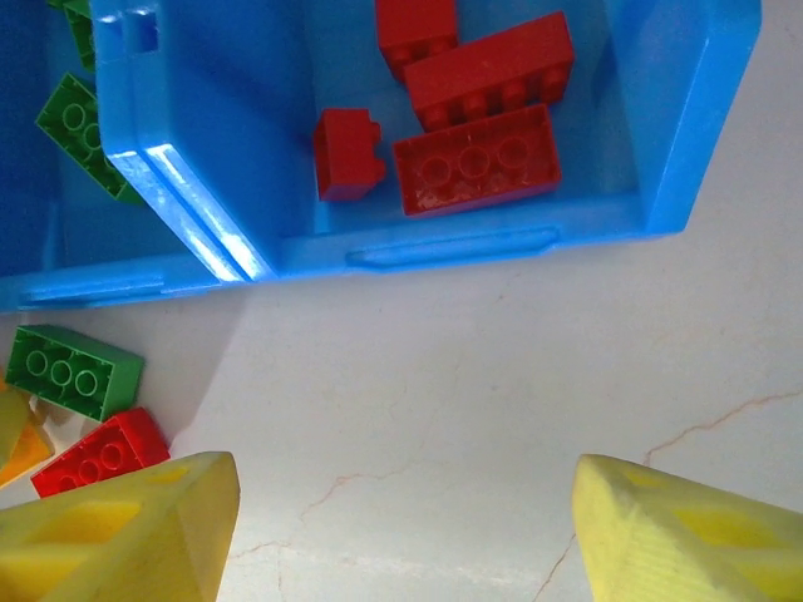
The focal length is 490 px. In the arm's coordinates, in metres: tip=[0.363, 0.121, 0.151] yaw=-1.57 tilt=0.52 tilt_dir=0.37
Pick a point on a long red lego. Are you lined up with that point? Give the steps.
Long red lego: pixel (127, 444)
Going straight down, the gripper lands at: (463, 380)
Offset right in the picture ≈ -0.164 m
Offset up in the picture ≈ -0.037 m
Picture right, in the arm's axes = (cos(yaw), sin(yaw)) = (cos(-1.57), sin(-1.57)) = (0.001, -1.000)
Picture up, in the arm's axes = (-sin(yaw), cos(yaw)) = (1.000, 0.001)
Move = offset right × picture right + offset up × picture up = -0.164 × (0.001, -1.000) + (-0.037) × (1.000, 0.001) = (-0.037, 0.164) m
Goal = tip + move = (0.363, 0.121) + (-0.037, 0.164) = (0.326, 0.285) m
Distance to move = √((-0.037)² + 0.164²) = 0.168 m
Lined up (within 0.02 m)? 0.168 ≥ 0.02, so no
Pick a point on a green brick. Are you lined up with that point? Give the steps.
Green brick: pixel (68, 369)
Going straight down, the gripper lands at: (463, 380)
Offset right in the picture ≈ -0.203 m
Offset up in the picture ≈ -0.001 m
Picture right, in the arm's axes = (cos(yaw), sin(yaw)) = (cos(-1.57), sin(-1.57)) = (0.001, -1.000)
Picture up, in the arm's axes = (-sin(yaw), cos(yaw)) = (1.000, 0.001)
Move = offset right × picture right + offset up × picture up = -0.203 × (0.001, -1.000) + (-0.001) × (1.000, 0.001) = (-0.001, 0.203) m
Goal = tip + move = (0.363, 0.121) + (-0.001, 0.203) = (0.362, 0.324) m
Distance to move = √((-0.001)² + 0.203²) = 0.203 m
Lined up (within 0.02 m)? 0.203 ≥ 0.02, so no
